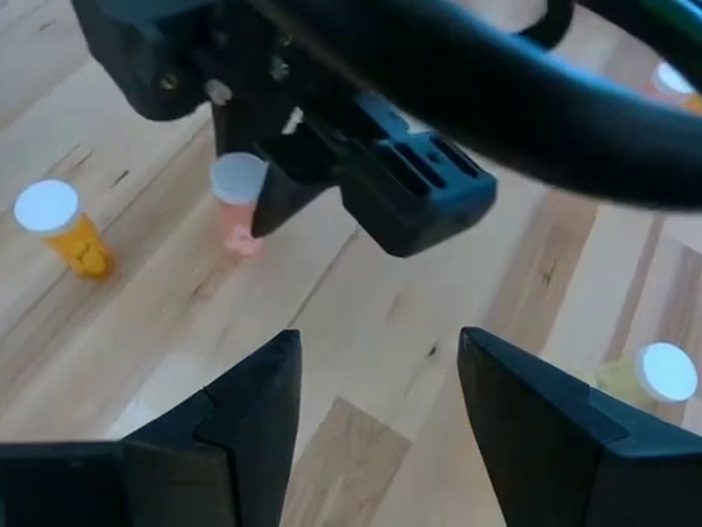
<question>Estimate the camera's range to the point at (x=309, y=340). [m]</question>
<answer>Somewhere near 0.261 meters.</answer>
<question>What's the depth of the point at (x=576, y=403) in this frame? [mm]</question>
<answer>About 70 millimeters.</answer>
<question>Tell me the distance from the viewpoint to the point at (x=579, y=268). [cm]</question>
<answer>The camera is 30.7 centimeters from the point at (x=579, y=268).</answer>
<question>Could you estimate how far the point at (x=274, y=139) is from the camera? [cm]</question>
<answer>Around 17.7 centimeters.</answer>
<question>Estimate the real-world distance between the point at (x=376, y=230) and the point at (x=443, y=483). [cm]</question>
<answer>It comes to 15.7 centimeters.</answer>
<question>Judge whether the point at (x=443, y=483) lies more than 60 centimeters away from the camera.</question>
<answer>No.</answer>
